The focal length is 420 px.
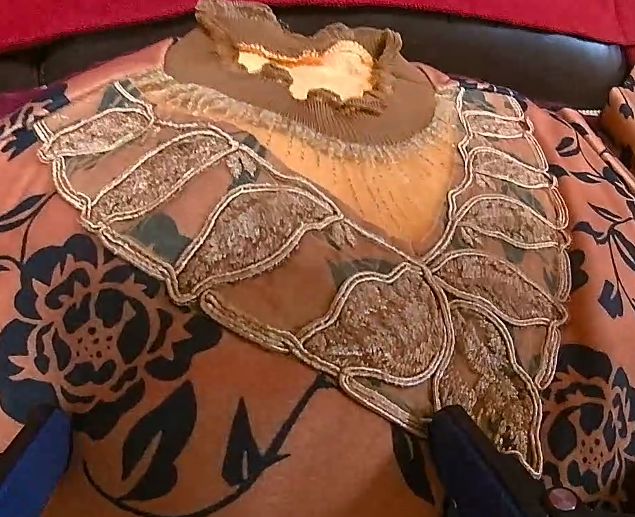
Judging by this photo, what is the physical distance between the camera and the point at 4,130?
0.494ft

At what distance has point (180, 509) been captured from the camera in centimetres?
7.7

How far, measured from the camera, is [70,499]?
0.08m

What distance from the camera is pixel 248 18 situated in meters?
0.18

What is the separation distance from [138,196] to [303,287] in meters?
0.06

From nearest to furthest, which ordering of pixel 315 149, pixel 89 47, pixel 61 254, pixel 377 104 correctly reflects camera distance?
pixel 61 254 → pixel 315 149 → pixel 377 104 → pixel 89 47

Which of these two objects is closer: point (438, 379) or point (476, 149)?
point (438, 379)

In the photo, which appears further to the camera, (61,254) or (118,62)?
(118,62)

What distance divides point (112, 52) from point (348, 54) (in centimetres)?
16.5

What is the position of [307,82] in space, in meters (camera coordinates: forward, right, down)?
(0.183, -0.002, -0.081)

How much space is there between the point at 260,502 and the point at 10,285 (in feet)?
0.35

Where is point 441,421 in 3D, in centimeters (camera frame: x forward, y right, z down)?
(9.6, 3.2, 3.9)

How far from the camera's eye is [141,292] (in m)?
0.11

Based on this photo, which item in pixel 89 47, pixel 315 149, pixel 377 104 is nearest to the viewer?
pixel 315 149

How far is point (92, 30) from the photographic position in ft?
0.77

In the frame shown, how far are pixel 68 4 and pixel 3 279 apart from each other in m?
0.23

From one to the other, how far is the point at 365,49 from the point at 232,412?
209mm

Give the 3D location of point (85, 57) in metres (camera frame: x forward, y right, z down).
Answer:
(0.243, -0.159, -0.149)

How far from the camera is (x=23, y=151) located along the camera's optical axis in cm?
14.6

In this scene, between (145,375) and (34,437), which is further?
(145,375)

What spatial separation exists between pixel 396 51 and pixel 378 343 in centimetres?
18.2

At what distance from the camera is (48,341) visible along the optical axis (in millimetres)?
102

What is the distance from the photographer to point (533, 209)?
0.579ft
